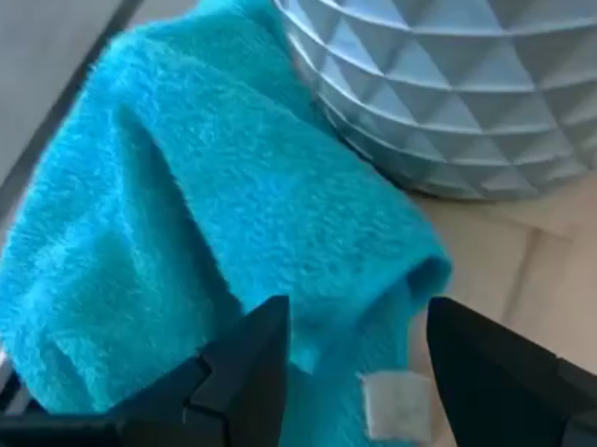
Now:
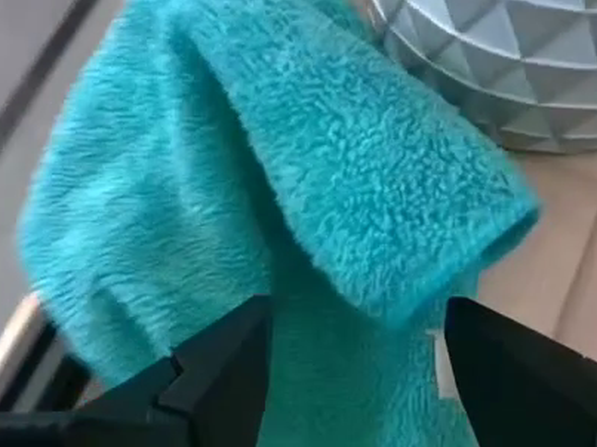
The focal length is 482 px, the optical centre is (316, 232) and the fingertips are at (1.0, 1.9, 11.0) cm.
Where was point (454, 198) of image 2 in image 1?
[350, 251]
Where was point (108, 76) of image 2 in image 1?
[74, 143]
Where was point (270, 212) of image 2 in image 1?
[208, 265]
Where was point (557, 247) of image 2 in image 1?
[485, 289]
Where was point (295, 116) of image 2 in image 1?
[215, 180]
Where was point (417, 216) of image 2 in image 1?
[317, 269]
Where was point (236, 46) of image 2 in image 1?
[166, 120]
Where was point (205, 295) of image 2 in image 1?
[142, 346]
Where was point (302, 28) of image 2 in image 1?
[226, 101]
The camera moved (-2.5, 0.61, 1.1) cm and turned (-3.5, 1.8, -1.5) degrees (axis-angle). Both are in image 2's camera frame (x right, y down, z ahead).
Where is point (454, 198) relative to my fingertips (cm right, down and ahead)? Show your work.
In image 1: (350, 251)
Lens distortion: small
With the camera's turn undone = (350, 251) rotated by (3.5, -1.8, 1.5) degrees = (335, 222)
Disparity in x = 335 - 454 = -119 px
Pixels from centre = 335 - 316 = 19 px
Depth = (focal length * move right - pixels from centre * move ahead) / disparity = (482 * (-2.5) - 19 * 1.1) / (-119) = (-1205 - 20.9) / (-119) = -1225.9 / (-119) = 10.3 cm
Right of the camera = (x - centre x) * depth / focal length = (454 - 316) * 10.3 / 482 = 2.9 cm
Down from the camera = (y - centre y) * depth / focal length = (198 - 232) * 10.3 / 482 = -0.7 cm
Offset = (right, down, depth) - fingertips = (2.9, -0.7, 10.3) - (1.0, 1.9, 11.0) = (1.9, -2.6, -0.7) cm
Would the fingertips close on that exact spot? no
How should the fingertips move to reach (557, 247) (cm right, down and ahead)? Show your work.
In image 1: (485, 289)
Lens distortion: small
With the camera's turn undone = (485, 289) rotated by (3.5, -1.8, 1.5) degrees = (466, 263)
Disparity in x = 466 - 557 = -91 px
Pixels from centre = 466 - 316 = 150 px
Depth = (focal length * move right - pixels from centre * move ahead) / disparity = (482 * (-2.5) - 150 * 1.1) / (-91) = (-1205 - 165) / (-91) = -1370 / (-91) = 15.1 cm
Right of the camera = (x - centre x) * depth / focal length = (557 - 316) * 15.1 / 482 = 7.5 cm
Down from the camera = (y - centre y) * depth / focal length = (247 - 232) * 15.1 / 482 = 0.5 cm
Offset = (right, down, depth) - fingertips = (7.5, 0.5, 15.1) - (1.0, 1.9, 11.0) = (6.5, -1.4, 4.1) cm
Would the fingertips close on that exact spot? no
